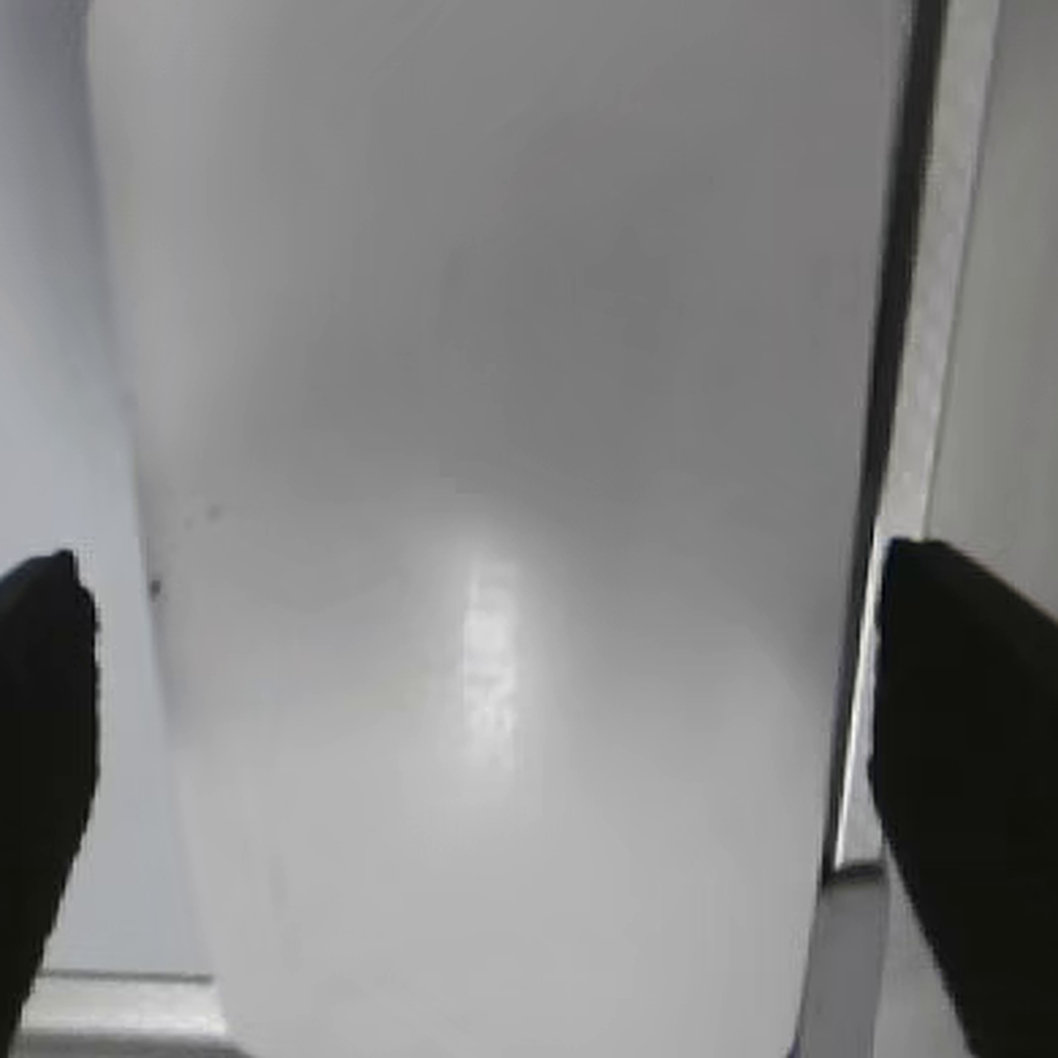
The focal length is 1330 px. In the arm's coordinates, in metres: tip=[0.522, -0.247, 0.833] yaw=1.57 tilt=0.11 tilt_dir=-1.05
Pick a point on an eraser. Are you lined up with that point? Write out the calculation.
Eraser: at (486, 462)
Spot straight below the gripper: (478, 636)
Offset right in the picture ≈ 0.001 m
Offset up in the picture ≈ 0.020 m
Picture right, in the arm's axes = (cos(yaw), sin(yaw)) = (cos(1.57), sin(1.57)) = (0.001, 1.000)
Picture up, in the arm's axes = (-sin(yaw), cos(yaw)) = (-1.000, 0.001)
Move = offset right × picture right + offset up × picture up = 0.001 × (0.001, 1.000) + 0.020 × (-1.000, 0.001) = (-0.020, 0.001) m
New position = tip + move = (0.522, -0.247) + (-0.020, 0.001) = (0.502, -0.246) m
Distance to move = √((-0.020)² + 0.001²) = 0.02002 m
Lined up (within 0.02 m)? 0.02002 ≥ 0.02, so no
